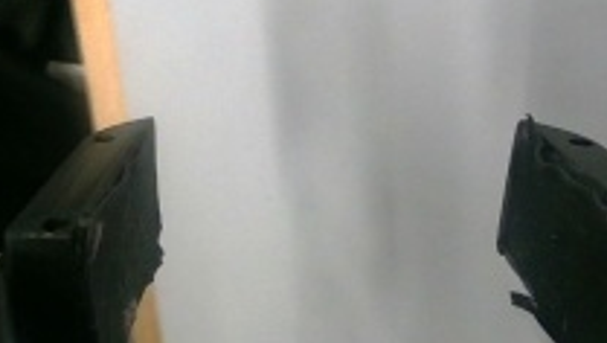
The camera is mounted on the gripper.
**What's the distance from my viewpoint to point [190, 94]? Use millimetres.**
Close to 158 mm.

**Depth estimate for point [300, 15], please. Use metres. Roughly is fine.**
That's 0.15 m.

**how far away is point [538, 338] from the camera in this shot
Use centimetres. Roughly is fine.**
Roughly 17 cm from the viewpoint.

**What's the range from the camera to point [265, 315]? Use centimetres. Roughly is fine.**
I'd estimate 17 cm.

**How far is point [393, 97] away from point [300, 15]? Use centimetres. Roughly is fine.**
approx 3 cm

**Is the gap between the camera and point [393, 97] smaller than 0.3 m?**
yes

